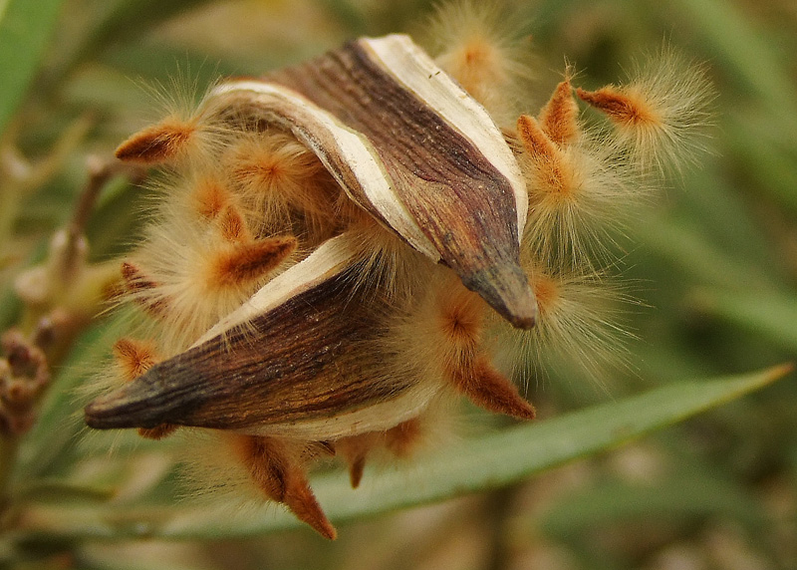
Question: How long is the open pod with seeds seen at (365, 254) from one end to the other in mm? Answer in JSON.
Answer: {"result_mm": 48}

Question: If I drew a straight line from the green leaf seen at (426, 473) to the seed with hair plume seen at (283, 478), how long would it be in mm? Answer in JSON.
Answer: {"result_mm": 36}

